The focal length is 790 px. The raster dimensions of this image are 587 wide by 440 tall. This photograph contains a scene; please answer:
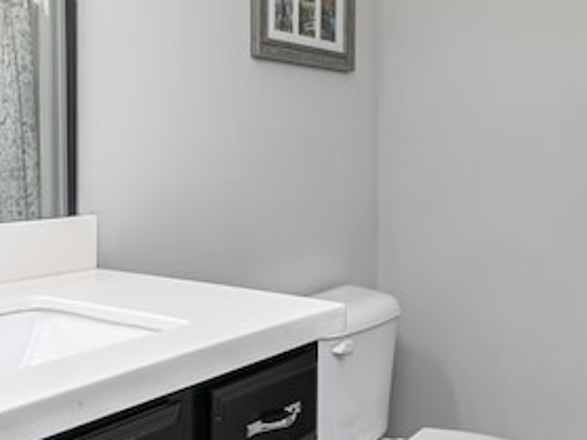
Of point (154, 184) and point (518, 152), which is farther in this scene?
point (518, 152)

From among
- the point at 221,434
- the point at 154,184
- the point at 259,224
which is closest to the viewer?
the point at 221,434

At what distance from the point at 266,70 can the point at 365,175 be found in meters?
0.61

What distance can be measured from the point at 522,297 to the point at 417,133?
0.56 m

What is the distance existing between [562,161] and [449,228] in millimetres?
383

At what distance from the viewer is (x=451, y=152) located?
240cm

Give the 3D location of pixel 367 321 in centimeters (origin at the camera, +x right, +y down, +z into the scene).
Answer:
(18, 25, 201)

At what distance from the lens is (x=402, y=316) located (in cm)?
255

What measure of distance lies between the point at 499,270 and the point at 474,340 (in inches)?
8.8

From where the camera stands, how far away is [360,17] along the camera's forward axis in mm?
2391

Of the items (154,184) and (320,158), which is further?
(320,158)

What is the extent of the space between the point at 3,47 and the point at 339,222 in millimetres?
1213

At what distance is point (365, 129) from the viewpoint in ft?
8.02

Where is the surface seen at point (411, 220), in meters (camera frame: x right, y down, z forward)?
(0.36, 0.00, 2.49)

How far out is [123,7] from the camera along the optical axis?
61.2 inches

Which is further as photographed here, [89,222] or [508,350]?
[508,350]

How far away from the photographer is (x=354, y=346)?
1.98 metres

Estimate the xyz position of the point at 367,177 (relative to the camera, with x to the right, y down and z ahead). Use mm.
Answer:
(225, -134, 2470)

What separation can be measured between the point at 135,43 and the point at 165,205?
36 cm

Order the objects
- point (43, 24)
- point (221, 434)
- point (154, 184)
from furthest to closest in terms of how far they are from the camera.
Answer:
point (154, 184)
point (43, 24)
point (221, 434)

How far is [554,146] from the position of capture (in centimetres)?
224

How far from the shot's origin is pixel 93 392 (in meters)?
0.80

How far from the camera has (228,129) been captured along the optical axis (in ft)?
6.11
